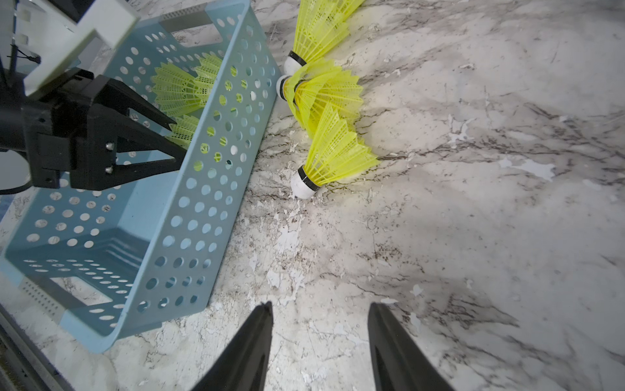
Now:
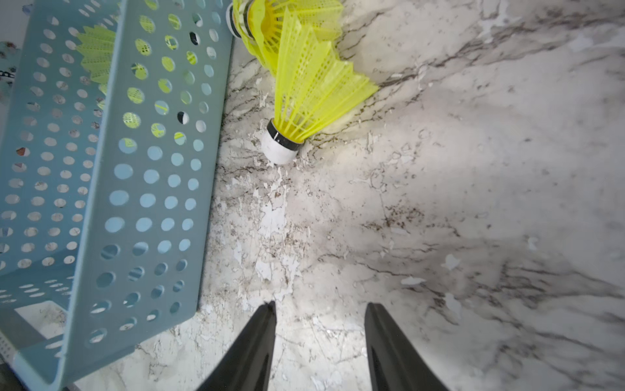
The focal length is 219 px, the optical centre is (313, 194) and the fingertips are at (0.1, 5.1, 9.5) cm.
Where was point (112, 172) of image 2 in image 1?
[185, 183]
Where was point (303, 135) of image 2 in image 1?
[324, 181]
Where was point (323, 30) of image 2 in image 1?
[345, 110]
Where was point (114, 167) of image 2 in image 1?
[187, 179]
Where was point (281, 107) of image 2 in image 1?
[313, 160]
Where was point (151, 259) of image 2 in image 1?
[189, 254]
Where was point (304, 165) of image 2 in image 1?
[319, 202]
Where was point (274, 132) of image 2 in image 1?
[303, 176]
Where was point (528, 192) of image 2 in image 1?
[469, 249]
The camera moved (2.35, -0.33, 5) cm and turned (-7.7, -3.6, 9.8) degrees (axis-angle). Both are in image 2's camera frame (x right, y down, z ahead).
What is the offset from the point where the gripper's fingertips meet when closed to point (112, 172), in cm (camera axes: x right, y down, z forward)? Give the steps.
Match in image 1: (185, 183)
Lens distortion: small
With the camera's turn undone = (185, 183) rotated by (7.7, 3.6, -9.8) degrees = (199, 175)
Shift in x = 199 - 112 = 87 px
Pixels from centre = 199 - 313 = -114 px
Depth = (focal length * move right - pixels from centre * move ahead) / shift = (219 * 2.35 - (-114) * 5) / 87 = (514.65 - (-570)) / 87 = 1084.65 / 87 = 12.5 cm
Right of the camera ≈ -11.6 cm
Down from the camera ≈ -1.1 cm
Offset = (right, down, depth) - fingertips = (-11.6, -1.1, 12.5) - (0.1, 5.1, 9.5) = (-11.7, -6.2, 3.0) cm
Would closing now pinch that exact spot? no
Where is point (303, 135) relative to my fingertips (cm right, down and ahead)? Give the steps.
Match in image 1: (324, 181)
Lens distortion: small
With the camera's turn undone = (324, 181) rotated by (7.7, 3.6, -9.8) degrees = (333, 148)
Shift in x = 333 - 303 = 30 px
Pixels from centre = 333 - 313 = 20 px
Depth = (focal length * move right - pixels from centre * move ahead) / shift = (219 * 2.35 - 20 * 5) / 30 = (514.65 - 100) / 30 = 414.65 / 30 = 13.8 cm
Right of the camera ≈ -0.6 cm
Down from the camera ≈ -3.5 cm
Offset = (right, down, depth) - fingertips = (-0.6, -3.5, 13.8) - (0.1, 5.1, 9.5) = (-0.7, -8.6, 4.3) cm
Would closing now pinch that exact spot? no
